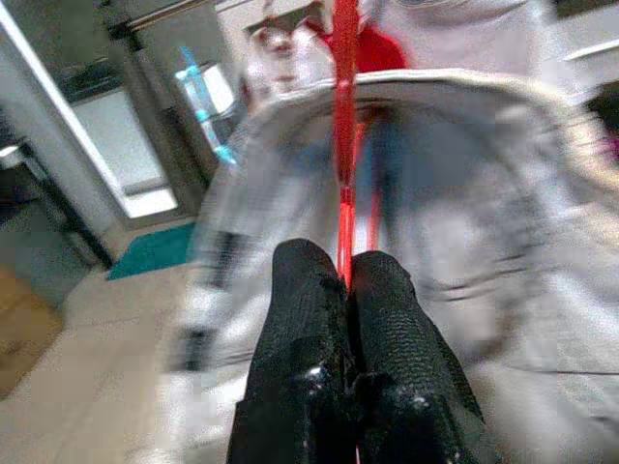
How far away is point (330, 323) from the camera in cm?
6.4

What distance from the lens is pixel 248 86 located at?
76.0cm

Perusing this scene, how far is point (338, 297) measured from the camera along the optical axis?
7.1 cm

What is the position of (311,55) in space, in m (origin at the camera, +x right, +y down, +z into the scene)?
(0.002, -0.292, 0.662)

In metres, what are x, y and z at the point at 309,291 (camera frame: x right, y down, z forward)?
(0.000, 0.012, 0.071)

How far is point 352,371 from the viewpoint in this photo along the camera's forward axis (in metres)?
0.06

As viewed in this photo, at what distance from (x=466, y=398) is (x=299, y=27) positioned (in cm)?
73.2

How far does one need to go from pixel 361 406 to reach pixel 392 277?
2.8 centimetres

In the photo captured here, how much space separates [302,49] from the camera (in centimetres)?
66.7

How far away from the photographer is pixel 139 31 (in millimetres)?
711

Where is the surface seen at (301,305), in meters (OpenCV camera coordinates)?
(-0.002, 0.014, 0.068)

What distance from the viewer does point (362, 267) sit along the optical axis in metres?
0.09

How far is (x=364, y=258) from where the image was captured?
0.295ft

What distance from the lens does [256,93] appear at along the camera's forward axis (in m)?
0.75
